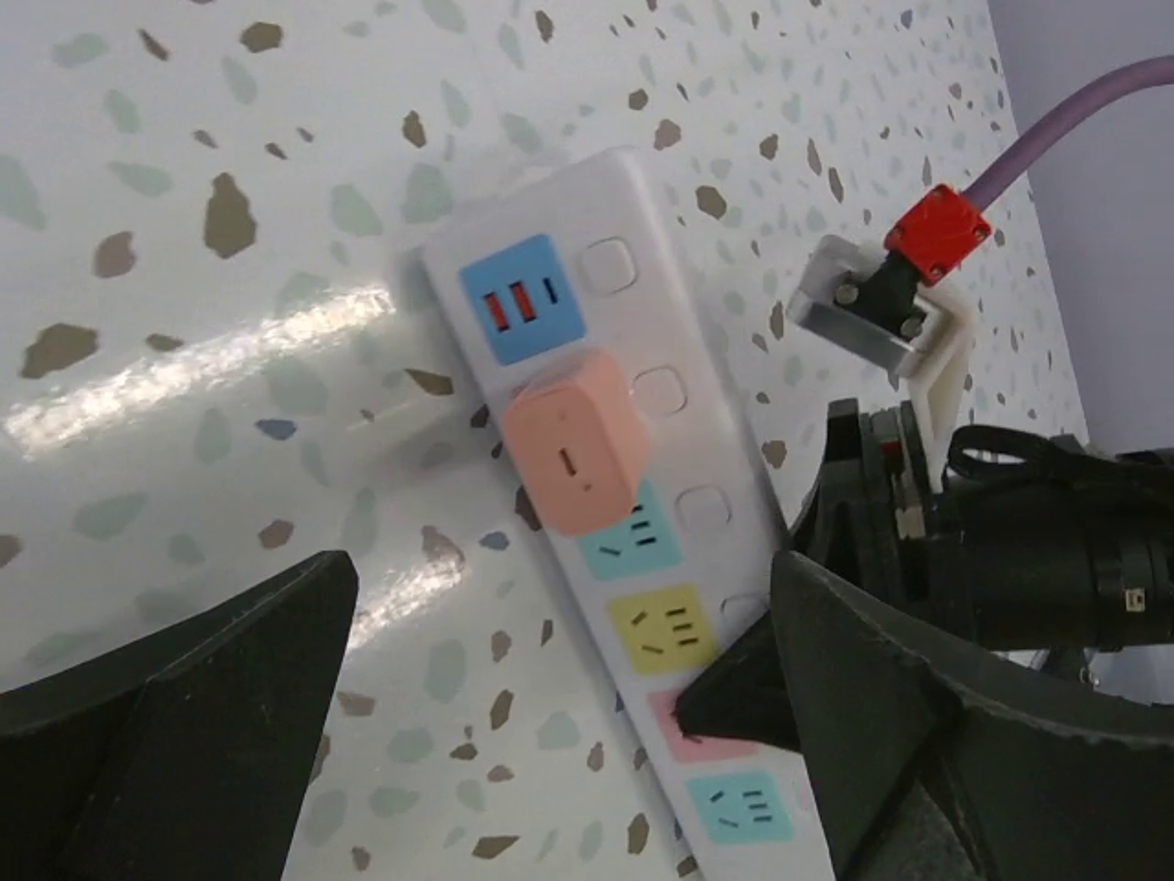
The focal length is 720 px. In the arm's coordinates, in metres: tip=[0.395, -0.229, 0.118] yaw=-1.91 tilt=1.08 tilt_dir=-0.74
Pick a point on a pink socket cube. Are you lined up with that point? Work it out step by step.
Pink socket cube: at (686, 747)
Going straight down, the gripper lands at: (377, 547)
Error right in the image ≈ 0.116 m
Error up in the image ≈ -0.078 m
Image right, in the arm's axes = (cos(yaw), sin(yaw)) = (cos(-1.91), sin(-1.91)) = (-0.333, -0.943)
Image up, in the arm's axes = (-sin(yaw), cos(yaw)) = (0.943, -0.333)
Move = error right × image right + error up × image up = 0.116 × (-0.333, -0.943) + (-0.078) × (0.943, -0.333) = (-0.112, -0.083) m
Goal = tip + move = (0.395, -0.229) + (-0.112, -0.083) = (0.283, -0.312) m
Length of the move = √((-0.112)² + (-0.083)²) = 0.139 m
Lined up (within 0.02 m)? 0.139 ≥ 0.02, so no
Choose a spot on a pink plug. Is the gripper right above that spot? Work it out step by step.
Pink plug: at (576, 439)
Going straight down, the gripper lands at: (377, 547)
Error right in the image ≈ 0.023 m
Error up in the image ≈ 0.030 m
Image right, in the arm's axes = (cos(yaw), sin(yaw)) = (cos(-1.91), sin(-1.91)) = (-0.333, -0.943)
Image up, in the arm's axes = (-sin(yaw), cos(yaw)) = (0.943, -0.333)
Move = error right × image right + error up × image up = 0.023 × (-0.333, -0.943) + 0.030 × (0.943, -0.333) = (0.021, -0.032) m
Goal = tip + move = (0.395, -0.229) + (0.021, -0.032) = (0.416, -0.261) m
Length of the move = √(0.021² + (-0.032)²) = 0.038 m
Lined up (within 0.02 m)? 0.038 ≥ 0.02, so no
